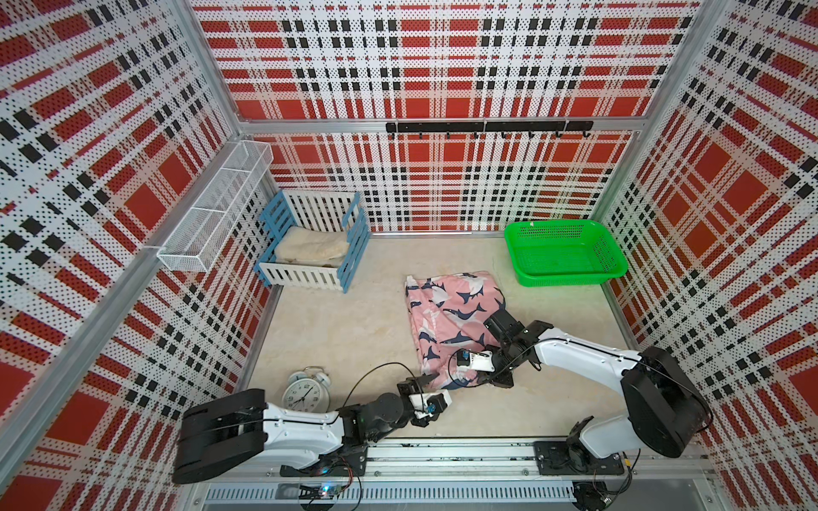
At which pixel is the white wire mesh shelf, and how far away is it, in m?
(196, 239), 0.705 m
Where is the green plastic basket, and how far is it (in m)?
(560, 253), 1.195 m
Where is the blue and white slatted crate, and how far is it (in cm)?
(312, 237), 117.5 cm
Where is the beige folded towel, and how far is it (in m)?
(297, 244), 1.140 m
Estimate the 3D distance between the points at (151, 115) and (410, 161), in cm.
65.3
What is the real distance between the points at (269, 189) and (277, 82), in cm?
35.7
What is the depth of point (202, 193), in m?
0.739
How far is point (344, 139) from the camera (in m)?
0.977
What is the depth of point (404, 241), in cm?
125.1
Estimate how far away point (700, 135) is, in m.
0.763
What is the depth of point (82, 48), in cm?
51.8
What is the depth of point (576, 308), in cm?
102.0
